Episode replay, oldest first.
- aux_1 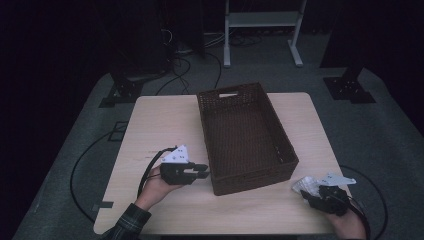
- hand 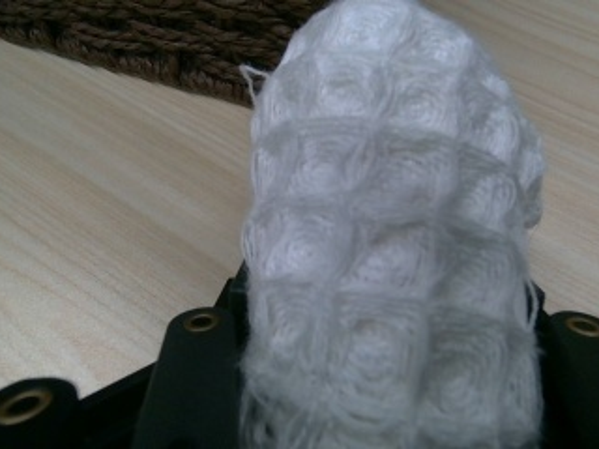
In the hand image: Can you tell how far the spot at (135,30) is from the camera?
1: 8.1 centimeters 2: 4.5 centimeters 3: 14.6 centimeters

3: 14.6 centimeters

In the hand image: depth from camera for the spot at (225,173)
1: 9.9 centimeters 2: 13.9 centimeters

2: 13.9 centimeters

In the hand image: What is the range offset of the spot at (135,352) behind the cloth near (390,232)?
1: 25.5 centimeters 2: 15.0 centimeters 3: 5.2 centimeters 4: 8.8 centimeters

3: 5.2 centimeters

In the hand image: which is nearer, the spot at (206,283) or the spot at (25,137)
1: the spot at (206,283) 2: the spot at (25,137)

1: the spot at (206,283)

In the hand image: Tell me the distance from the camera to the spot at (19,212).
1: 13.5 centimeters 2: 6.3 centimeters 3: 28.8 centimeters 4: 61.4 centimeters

1: 13.5 centimeters

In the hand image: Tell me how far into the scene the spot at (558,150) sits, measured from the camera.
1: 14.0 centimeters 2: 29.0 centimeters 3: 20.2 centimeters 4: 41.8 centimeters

1: 14.0 centimeters

